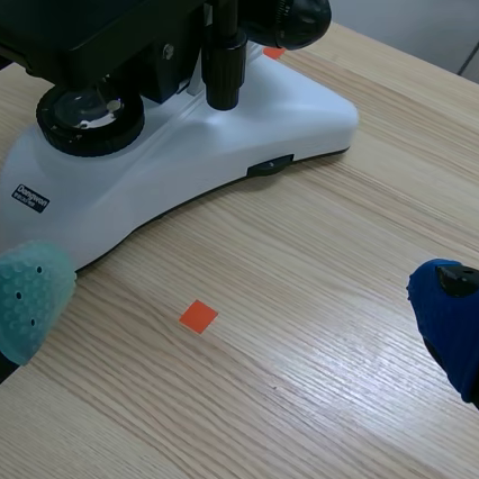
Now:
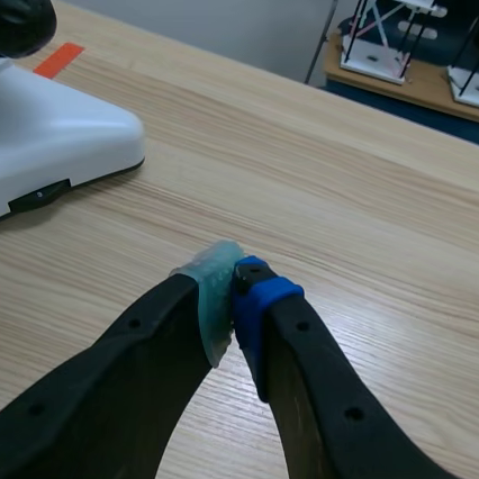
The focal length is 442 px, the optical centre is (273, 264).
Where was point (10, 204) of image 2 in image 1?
[248, 169]
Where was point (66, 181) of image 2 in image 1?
[291, 156]
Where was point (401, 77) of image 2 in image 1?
out of view
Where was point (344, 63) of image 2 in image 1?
out of view
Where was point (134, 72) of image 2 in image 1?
[337, 65]
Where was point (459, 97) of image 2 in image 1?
out of view
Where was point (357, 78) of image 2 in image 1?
out of view
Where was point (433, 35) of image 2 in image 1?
out of view
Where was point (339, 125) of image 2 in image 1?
out of view
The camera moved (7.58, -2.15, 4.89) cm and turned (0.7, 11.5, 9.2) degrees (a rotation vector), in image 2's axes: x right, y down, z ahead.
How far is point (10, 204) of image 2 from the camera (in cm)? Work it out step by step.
Same point in image 1: (248, 169)
Lens distortion: small
Corrected for the turn = (248, 169) rotated by (-0.7, -11.5, -9.2) degrees = (142, 184)
Disparity in x = 142 - 10 = 132 px
Pixels from centre = 142 - 273 = -131 px
Depth = (focal length · move right - pixels from centre · move ahead) / disparity = (442 · 7.58 - (-131) · 4.89) / 132 = (3350.36 - (-640.59)) / 132 = 3990.95 / 132 = 30.2 cm
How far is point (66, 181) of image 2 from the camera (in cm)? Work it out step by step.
Same point in image 1: (291, 156)
Lens distortion: small
Corrected for the turn = (291, 156) rotated by (-0.7, -11.5, -9.2) degrees = (185, 166)
Disparity in x = 185 - 66 = 119 px
Pixels from centre = 185 - 273 = -88 px
Depth = (focal length · move right - pixels from centre · move ahead) / disparity = (442 · 7.58 - (-88) · 4.89) / 119 = (3350.36 - (-430.32)) / 119 = 3780.68 / 119 = 31.8 cm
